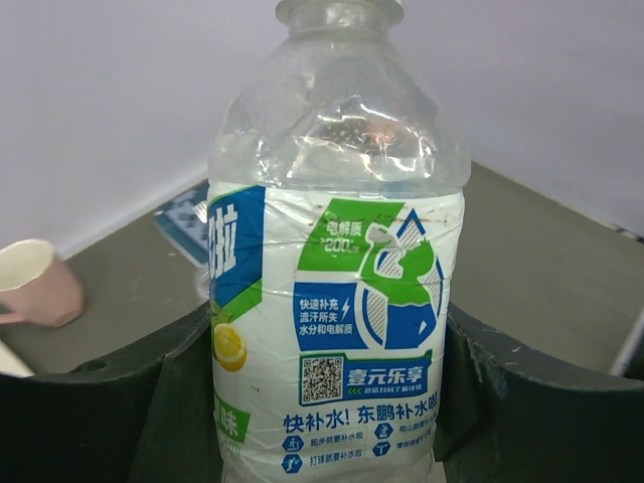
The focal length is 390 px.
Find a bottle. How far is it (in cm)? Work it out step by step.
Position in the image: (338, 168)
Endpoints: (209, 241), (457, 241)
Size in pixels = 457 - 209 = 248 px
Real size: about 5.4 cm
Depth = focal length * real size / size in pixels = 390 * 5.4 / 248 = 8.5 cm
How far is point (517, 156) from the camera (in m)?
0.772
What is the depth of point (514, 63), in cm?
68.2
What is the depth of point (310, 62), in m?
0.088
